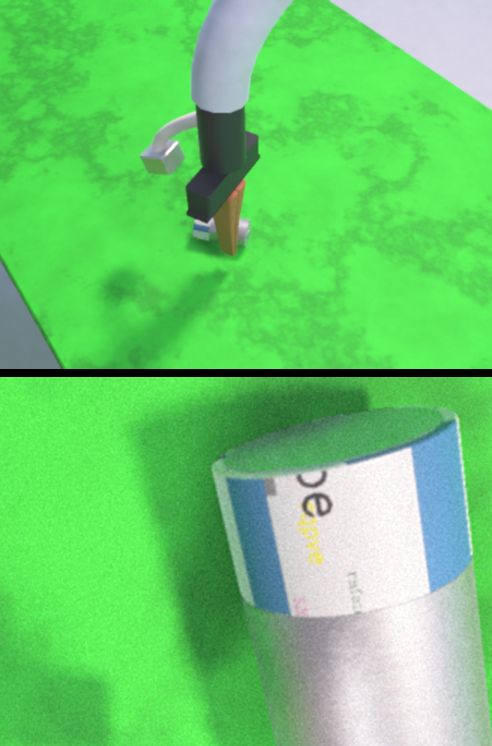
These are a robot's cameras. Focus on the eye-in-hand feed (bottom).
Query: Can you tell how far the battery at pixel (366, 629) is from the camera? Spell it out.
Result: Four inches.
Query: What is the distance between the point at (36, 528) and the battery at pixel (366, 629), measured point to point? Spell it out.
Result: Two inches.
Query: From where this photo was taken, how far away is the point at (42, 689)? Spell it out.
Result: Five inches.
